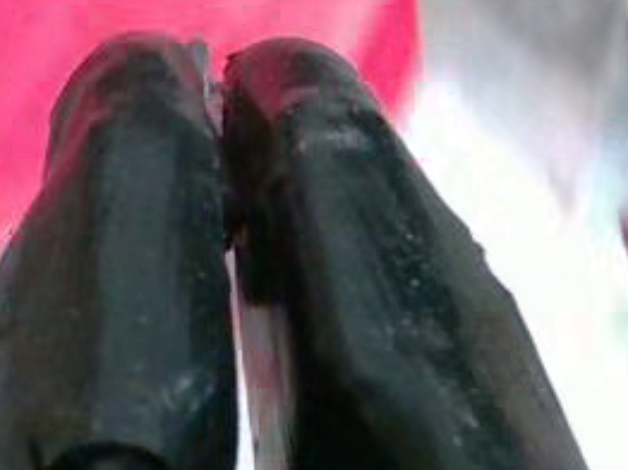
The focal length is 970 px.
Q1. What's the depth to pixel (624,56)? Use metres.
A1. 0.844 m, roughly.

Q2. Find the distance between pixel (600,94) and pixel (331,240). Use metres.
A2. Somewhere around 0.808 m.

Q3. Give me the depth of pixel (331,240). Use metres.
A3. Maybe 0.064 m.

